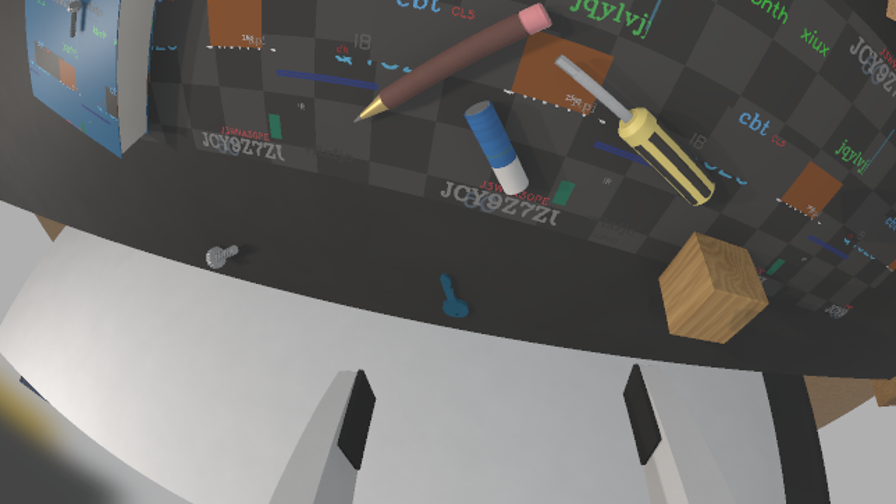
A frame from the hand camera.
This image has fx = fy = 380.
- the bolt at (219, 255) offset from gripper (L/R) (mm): left by 243
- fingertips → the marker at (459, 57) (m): 0.134
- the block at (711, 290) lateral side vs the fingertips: right
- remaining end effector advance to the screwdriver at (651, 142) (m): 0.082
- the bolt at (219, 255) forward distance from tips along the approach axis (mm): 147
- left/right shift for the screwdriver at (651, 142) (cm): right by 7.1
